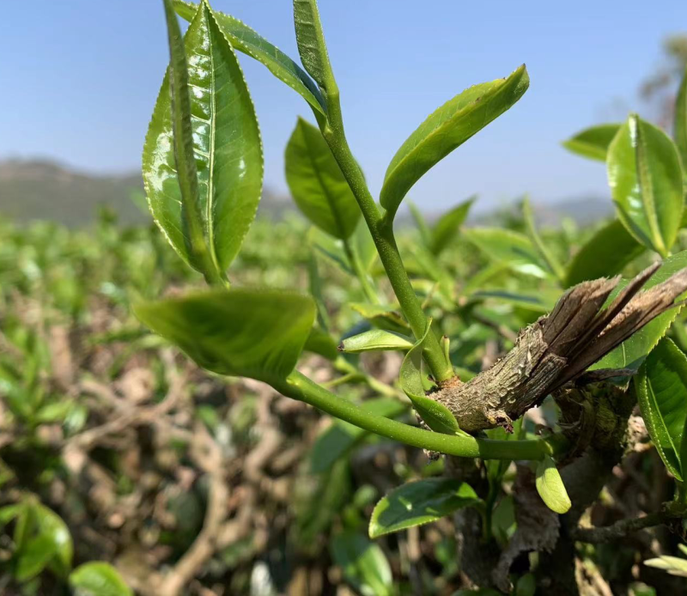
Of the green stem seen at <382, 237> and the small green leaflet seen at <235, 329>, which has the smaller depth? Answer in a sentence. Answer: Between the green stem seen at <382, 237> and the small green leaflet seen at <235, 329>, the lens is nearest to the small green leaflet.
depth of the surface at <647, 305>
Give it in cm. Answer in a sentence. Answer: Along the camera's viewing axis, the surface at <647, 305> is 17.8 cm out.
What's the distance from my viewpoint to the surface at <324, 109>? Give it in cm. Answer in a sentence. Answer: Measured from the camera, the surface at <324, 109> is 19.4 cm away.
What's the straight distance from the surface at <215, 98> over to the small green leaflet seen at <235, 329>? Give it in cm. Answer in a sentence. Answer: A straight line from the surface at <215, 98> to the small green leaflet seen at <235, 329> would be 7.3 cm long.
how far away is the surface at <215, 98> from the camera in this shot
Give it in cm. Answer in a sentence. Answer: From the viewpoint of this photo, the surface at <215, 98> is 20.7 cm away.
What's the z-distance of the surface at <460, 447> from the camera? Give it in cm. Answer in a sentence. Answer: The surface at <460, 447> is at a depth of 19.0 cm.
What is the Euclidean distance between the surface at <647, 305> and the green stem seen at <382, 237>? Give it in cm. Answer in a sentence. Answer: The real-world distance between the surface at <647, 305> and the green stem seen at <382, 237> is approximately 5.6 cm.
